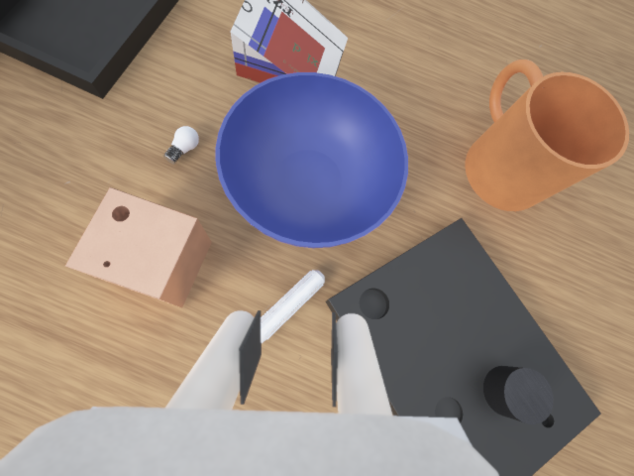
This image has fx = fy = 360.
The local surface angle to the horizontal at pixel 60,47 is 0°.
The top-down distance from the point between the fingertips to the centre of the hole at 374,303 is 7 cm.
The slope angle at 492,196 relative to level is 90°.
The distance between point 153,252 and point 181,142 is 11 cm.
